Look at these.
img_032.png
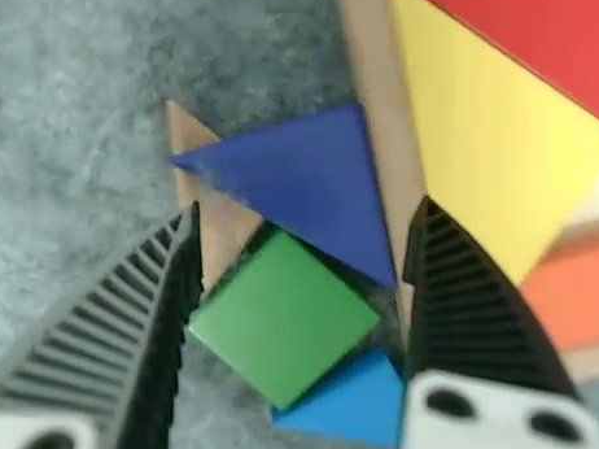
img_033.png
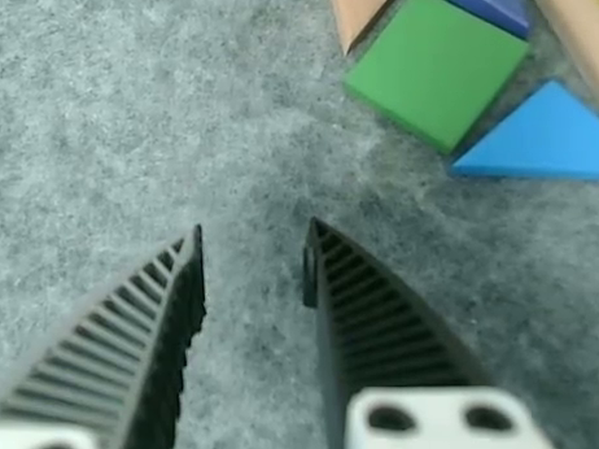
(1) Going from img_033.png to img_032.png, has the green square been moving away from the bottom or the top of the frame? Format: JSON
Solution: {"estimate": "the top"}
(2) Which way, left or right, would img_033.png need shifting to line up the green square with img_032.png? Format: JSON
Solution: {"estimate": "left"}
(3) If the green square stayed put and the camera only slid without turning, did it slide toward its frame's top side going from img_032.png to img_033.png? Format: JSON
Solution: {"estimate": "no"}
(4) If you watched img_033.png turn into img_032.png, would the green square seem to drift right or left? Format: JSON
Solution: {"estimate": "left"}
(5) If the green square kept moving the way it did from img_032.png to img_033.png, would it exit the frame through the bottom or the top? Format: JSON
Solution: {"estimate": "the top"}
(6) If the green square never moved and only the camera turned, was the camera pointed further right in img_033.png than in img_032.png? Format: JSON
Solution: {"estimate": "no"}
